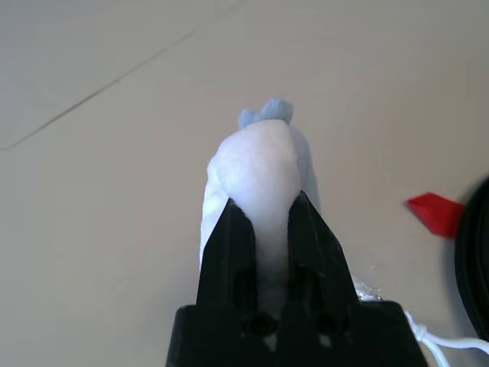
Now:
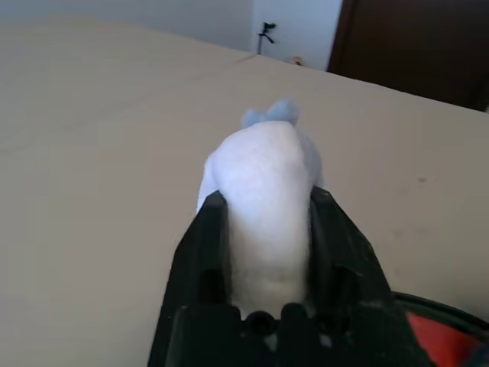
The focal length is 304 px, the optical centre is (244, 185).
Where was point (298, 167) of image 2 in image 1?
moved
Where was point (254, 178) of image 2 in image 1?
moved
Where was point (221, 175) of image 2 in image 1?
moved
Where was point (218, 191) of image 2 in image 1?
moved
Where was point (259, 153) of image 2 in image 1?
moved
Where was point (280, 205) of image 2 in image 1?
moved
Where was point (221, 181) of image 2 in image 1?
moved
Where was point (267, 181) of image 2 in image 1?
moved
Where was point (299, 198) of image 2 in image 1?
moved
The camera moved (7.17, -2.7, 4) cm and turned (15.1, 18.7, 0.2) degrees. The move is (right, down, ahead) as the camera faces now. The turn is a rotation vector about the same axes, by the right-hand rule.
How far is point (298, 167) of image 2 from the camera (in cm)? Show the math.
In image 1: it moved, so can't triangulate
Depth ≈ 11.2 cm
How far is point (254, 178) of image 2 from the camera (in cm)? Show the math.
In image 1: it moved, so can't triangulate
Depth ≈ 10.8 cm
